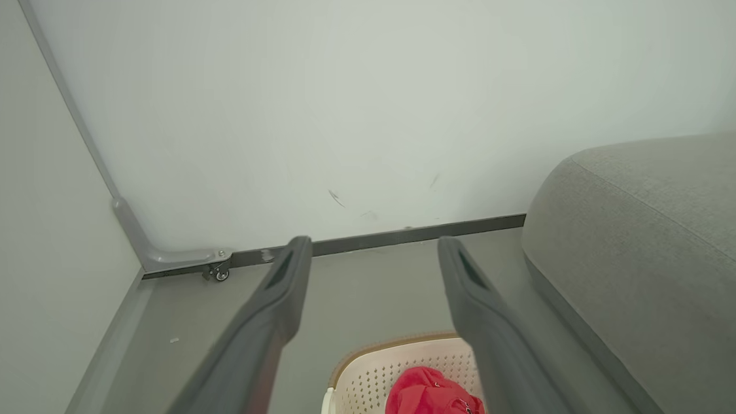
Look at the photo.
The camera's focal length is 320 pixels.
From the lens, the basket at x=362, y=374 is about 49 centimeters away.
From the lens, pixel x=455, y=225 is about 95 centimeters away.
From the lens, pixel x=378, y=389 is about 51 centimeters away.
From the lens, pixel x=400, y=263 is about 88 centimeters away.
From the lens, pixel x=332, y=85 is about 70 centimeters away.
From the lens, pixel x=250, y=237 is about 88 centimeters away.
